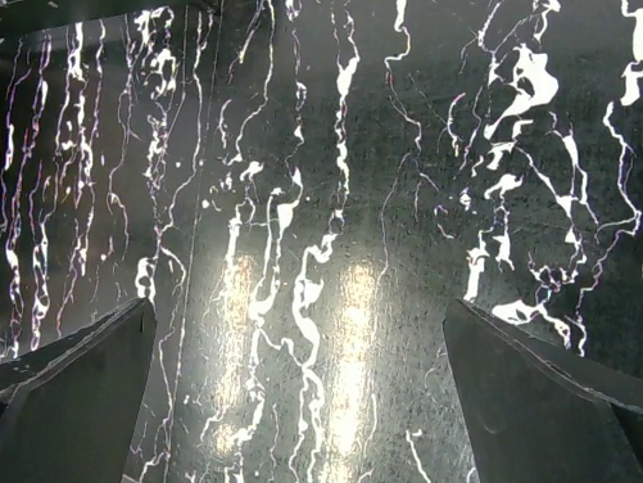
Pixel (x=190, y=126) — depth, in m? 0.433 m.
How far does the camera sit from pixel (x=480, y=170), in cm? 31.6 cm.
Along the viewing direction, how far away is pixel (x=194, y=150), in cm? 43.0 cm.
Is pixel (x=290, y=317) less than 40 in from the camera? Yes.
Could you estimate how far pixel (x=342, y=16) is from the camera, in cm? 36.8 cm.
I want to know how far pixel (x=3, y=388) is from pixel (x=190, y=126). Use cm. 37.9 cm.
